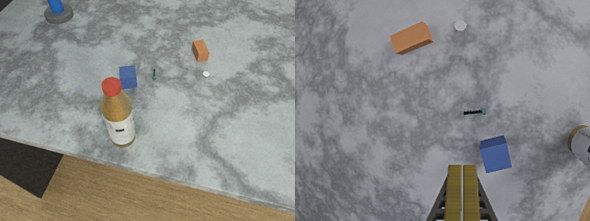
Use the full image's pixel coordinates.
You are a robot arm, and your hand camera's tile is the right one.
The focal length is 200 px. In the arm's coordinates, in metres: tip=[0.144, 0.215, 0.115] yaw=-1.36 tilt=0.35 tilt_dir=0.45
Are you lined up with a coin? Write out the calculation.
Coin: at (460, 25)
Spot straight below the gripper: (474, 108)
Gap right in the picture ≈ -0.021 m
Gap up in the picture ≈ 0.129 m
Picture right, in the arm's axes = (cos(yaw), sin(yaw)) = (cos(-1.36), sin(-1.36)) = (0.209, -0.978)
Picture up, in the arm's axes = (-sin(yaw), cos(yaw)) = (0.978, 0.209)
Move = gap right * picture right + gap up * picture up = -0.021 * (0.209, -0.978) + 0.129 * (0.978, 0.209) = (0.122, 0.047) m
New position = tip + move = (0.144, 0.215) + (0.122, 0.047) = (0.266, 0.262) m
Length of the move = sqrt(0.122^2 + 0.047^2) = 0.131 m
Lined up (within 0.02 m)? 0.131 >= 0.02, so no
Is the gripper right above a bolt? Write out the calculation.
Bolt: at (475, 112)
Spot straight below the gripper: (474, 108)
Gap right in the picture ≈ 0.002 m
Gap up in the picture ≈ -0.004 m
Picture right, in the arm's axes = (cos(yaw), sin(yaw)) = (cos(-1.36), sin(-1.36)) = (0.209, -0.978)
Picture up, in the arm's axes = (-sin(yaw), cos(yaw)) = (0.978, 0.209)
Move = gap right * picture right + gap up * picture up = 0.002 * (0.209, -0.978) + (-0.004) * (0.978, 0.209) = (-0.003, -0.003) m
New position = tip + move = (0.144, 0.215) + (-0.003, -0.003) = (0.141, 0.212) m
Length of the move = sqrt((-0.003)^2 + (-0.003)^2) = 0.004 m
Lined up (within 0.02 m)? 0.004 < 0.02, so yes
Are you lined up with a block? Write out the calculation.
Block: at (495, 153)
Spot straight below the gripper: (474, 108)
Gap right in the picture ≈ 0.033 m
Gap up in the picture ≈ -0.058 m
Picture right, in the arm's axes = (cos(yaw), sin(yaw)) = (cos(-1.36), sin(-1.36)) = (0.209, -0.978)
Picture up, in the arm's axes = (-sin(yaw), cos(yaw)) = (0.978, 0.209)
Move = gap right * picture right + gap up * picture up = 0.033 * (0.209, -0.978) + (-0.058) * (0.978, 0.209) = (-0.050, -0.044) m
New position = tip + move = (0.144, 0.215) + (-0.050, -0.044) = (0.094, 0.171) m
Length of the move = sqrt((-0.050)^2 + (-0.044)^2) = 0.067 m
Lined up (within 0.02 m)? 0.067 >= 0.02, so no
